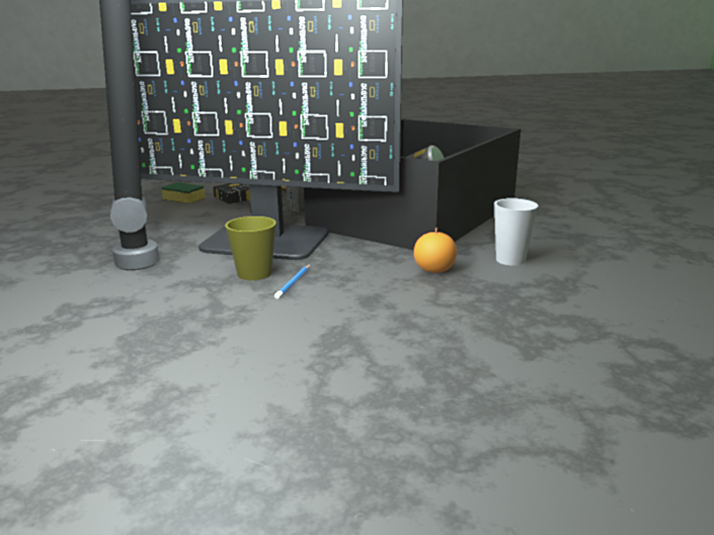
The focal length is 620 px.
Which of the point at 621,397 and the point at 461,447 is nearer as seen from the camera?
the point at 461,447

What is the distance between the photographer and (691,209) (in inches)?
53.93

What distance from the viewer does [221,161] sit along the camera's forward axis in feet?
3.796

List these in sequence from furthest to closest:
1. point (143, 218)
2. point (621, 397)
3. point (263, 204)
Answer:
1. point (263, 204)
2. point (143, 218)
3. point (621, 397)

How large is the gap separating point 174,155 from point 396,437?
77.2cm

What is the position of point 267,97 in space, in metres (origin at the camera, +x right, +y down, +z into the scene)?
(-0.157, -0.300, 1.091)

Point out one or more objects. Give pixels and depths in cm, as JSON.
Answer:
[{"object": "monitor", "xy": [270, 97], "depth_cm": 108.9}, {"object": "cup", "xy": [513, 230], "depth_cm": 104.4}, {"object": "sponge", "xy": [183, 192], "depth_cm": 145.5}, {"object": "box", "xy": [232, 192], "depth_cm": 144.9}]

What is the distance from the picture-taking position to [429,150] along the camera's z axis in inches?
46.02

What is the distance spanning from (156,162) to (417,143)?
636 mm

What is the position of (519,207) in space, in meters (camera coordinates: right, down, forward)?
(0.285, -0.105, 1.091)

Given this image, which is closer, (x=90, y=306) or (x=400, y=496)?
(x=400, y=496)

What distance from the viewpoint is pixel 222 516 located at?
534 mm

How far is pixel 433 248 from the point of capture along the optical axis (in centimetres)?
100.9

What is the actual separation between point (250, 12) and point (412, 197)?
16.51 inches

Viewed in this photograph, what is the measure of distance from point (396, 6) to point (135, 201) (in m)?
0.533

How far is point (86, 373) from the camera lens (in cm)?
75.5

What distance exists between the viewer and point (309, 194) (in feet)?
4.092

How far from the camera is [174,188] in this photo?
1471 mm
